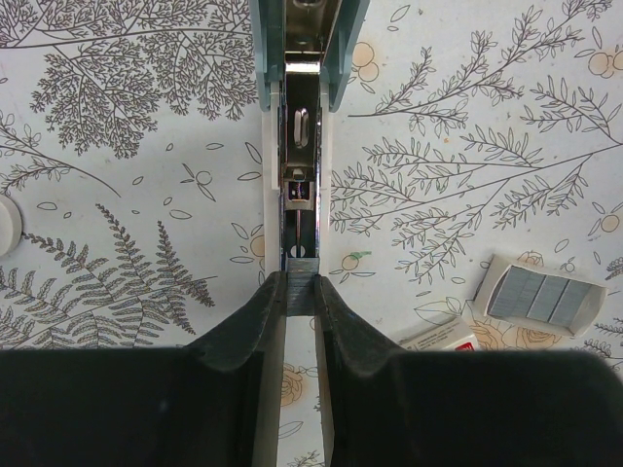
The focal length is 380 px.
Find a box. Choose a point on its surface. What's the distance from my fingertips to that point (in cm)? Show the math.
Where the fingertips would meet: at (300, 283), depth: about 14.9 cm
Box: at (555, 302), depth: about 19.3 cm
Forward = object depth - fingertip depth = 19.3 - 14.9 = 4.4 cm
Right of the fingertips: about 13.0 cm
Down from the fingertips: about 1.5 cm
Straight-line distance = sqrt(forward^2 + right^2 + down^2) = sqrt(4.4^2 + 13.0^2 + 1.5^2) = 13.8 cm
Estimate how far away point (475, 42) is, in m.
0.160
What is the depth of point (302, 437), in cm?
22.0
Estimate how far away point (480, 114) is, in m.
0.169
